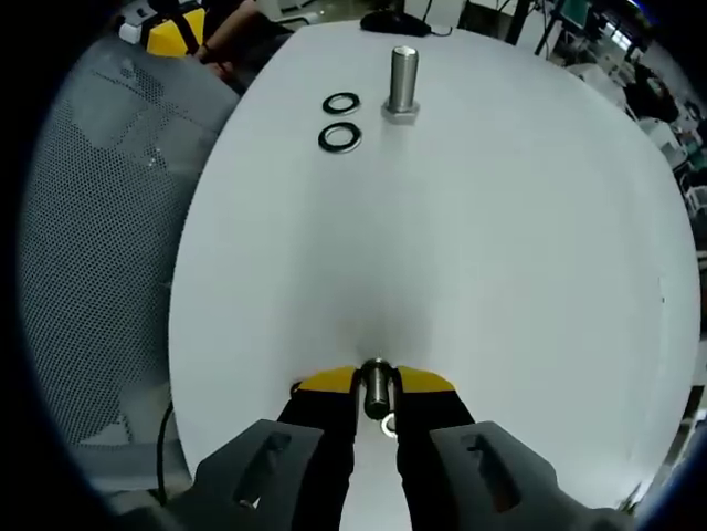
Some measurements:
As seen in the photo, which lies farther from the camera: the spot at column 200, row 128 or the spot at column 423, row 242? The spot at column 200, row 128.
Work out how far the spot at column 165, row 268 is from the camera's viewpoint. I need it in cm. 16.9 cm.
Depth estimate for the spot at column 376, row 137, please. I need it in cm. 17.1 cm.
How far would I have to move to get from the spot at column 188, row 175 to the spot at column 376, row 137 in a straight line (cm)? 19.7 cm.
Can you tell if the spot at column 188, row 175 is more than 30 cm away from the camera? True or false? False.
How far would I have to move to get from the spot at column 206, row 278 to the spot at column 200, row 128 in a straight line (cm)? 17.3 cm.
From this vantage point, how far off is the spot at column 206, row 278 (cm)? 15.1 cm.
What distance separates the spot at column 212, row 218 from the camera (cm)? 16.2 cm.
